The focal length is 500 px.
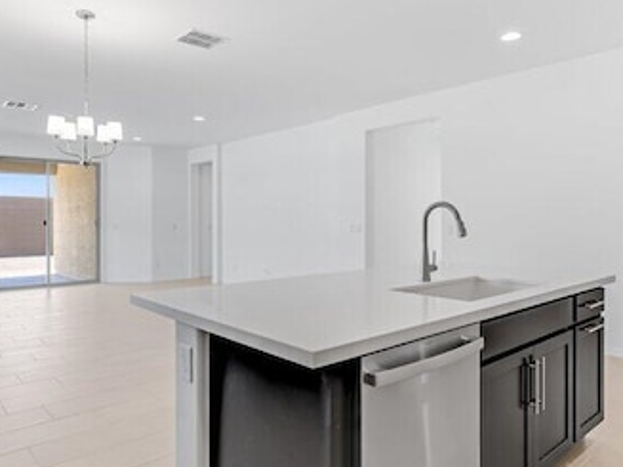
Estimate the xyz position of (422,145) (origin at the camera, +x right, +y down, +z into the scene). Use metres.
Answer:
(1.50, -1.18, 6.67)

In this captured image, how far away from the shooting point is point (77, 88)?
5540mm

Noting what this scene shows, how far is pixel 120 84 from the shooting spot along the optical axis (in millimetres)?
5428

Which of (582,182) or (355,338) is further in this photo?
(582,182)

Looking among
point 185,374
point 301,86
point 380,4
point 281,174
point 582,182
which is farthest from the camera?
point 281,174

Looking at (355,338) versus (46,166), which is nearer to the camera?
(355,338)

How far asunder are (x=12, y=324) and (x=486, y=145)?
5.55 metres

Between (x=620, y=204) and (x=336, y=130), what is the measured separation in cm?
382

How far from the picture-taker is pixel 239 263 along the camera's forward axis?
8766 mm

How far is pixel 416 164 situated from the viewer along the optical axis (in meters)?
6.72

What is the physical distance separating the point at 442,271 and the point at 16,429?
99.9 inches

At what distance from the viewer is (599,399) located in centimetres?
254

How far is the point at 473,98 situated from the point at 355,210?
7.10 ft

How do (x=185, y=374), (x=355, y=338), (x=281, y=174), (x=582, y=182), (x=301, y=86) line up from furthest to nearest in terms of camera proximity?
(x=281, y=174), (x=301, y=86), (x=582, y=182), (x=185, y=374), (x=355, y=338)

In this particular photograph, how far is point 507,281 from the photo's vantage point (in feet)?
8.10

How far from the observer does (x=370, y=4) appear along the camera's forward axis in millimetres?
3320

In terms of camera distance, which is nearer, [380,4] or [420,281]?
[420,281]

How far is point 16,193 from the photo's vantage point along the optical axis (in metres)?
8.81

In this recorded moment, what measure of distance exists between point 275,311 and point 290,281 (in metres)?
0.72

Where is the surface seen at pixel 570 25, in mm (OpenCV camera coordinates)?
(1923, -1536, 3590)

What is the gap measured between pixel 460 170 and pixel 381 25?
2069 mm

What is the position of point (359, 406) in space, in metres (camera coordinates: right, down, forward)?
(0.13, 0.45, 1.30)

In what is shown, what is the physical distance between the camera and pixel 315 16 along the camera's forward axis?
3.53m
